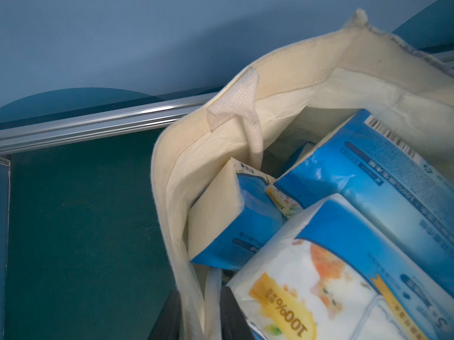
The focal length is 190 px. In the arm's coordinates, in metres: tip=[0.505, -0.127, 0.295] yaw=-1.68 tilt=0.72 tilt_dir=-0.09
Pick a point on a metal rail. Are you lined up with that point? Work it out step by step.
Metal rail: at (63, 123)
Going straight down, the gripper lands at: (202, 241)
Error right in the picture ≈ -0.263 m
Error up in the picture ≈ 0.203 m
Picture right, in the arm's axes = (cos(yaw), sin(yaw)) = (cos(-1.68), sin(-1.68)) = (-0.109, -0.994)
Picture up, in the arm's axes = (-sin(yaw), cos(yaw)) = (0.994, -0.109)
Move = error right × picture right + error up × picture up = -0.263 × (-0.109, -0.994) + 0.203 × (0.994, -0.109) = (0.230, 0.239) m
Target = tip + move = (0.505, -0.127) + (0.230, 0.239) = (0.735, 0.112) m
Distance to move = √(0.230² + 0.239²) = 0.332 m
Lined up (within 0.02 m)? 0.332 ≥ 0.02, so no
